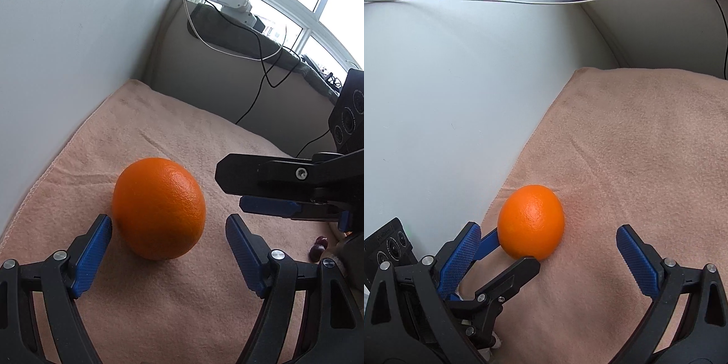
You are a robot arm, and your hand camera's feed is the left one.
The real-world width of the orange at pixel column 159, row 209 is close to 59 mm.
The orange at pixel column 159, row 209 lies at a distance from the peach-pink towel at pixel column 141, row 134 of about 138 mm.
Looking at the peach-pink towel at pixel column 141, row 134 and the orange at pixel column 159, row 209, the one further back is the peach-pink towel.
